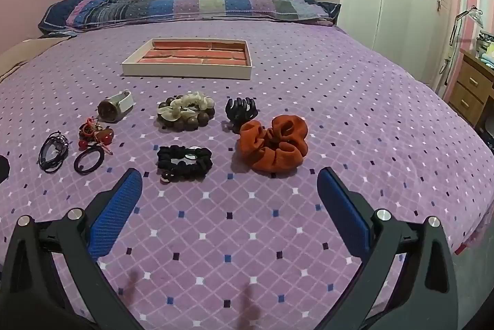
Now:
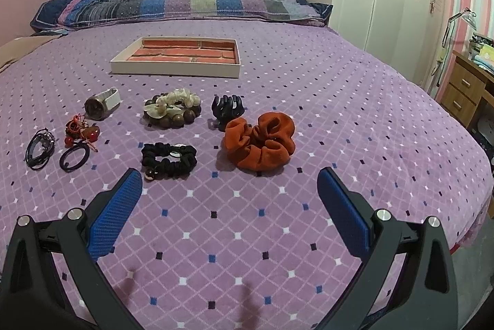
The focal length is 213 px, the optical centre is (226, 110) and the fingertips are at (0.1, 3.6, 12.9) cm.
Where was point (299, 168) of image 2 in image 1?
[311, 169]
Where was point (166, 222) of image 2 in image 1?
[182, 224]
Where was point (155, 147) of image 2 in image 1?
[171, 150]
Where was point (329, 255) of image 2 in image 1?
[340, 254]
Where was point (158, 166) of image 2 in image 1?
[174, 169]
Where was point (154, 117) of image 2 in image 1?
[168, 119]
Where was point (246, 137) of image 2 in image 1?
[261, 139]
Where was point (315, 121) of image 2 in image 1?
[326, 123]
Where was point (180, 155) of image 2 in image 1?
[195, 157]
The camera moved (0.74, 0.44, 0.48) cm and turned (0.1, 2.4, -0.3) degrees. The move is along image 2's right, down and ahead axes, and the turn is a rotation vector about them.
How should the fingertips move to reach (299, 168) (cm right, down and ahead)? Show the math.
In image 1: (311, 169)
Lens distortion: small
Corrected for the turn = (311, 169) rotated by (-0.1, -2.4, 0.3) degrees = (301, 169)
Shift in x = 301 - 299 = 2 px, too small to triangulate
Depth by eye: about 25.3 cm
Right of the camera: about 9.2 cm
Down from the camera: about 7.4 cm
Offset = (right, down, depth) - fingertips = (9.2, 7.4, 25.3) - (0.1, 3.6, 12.9) = (9.1, 3.8, 12.4) cm
Between the fingers? no
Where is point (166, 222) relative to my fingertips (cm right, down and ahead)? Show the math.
In image 1: (182, 224)
Lens distortion: too large to triangulate
Depth by eye: about 19.2 cm
Right of the camera: about -6.3 cm
Down from the camera: about 11.6 cm
Offset = (right, down, depth) - fingertips = (-6.3, 11.6, 19.2) - (0.1, 3.6, 12.9) = (-6.4, 8.0, 6.3) cm
Between the fingers? no
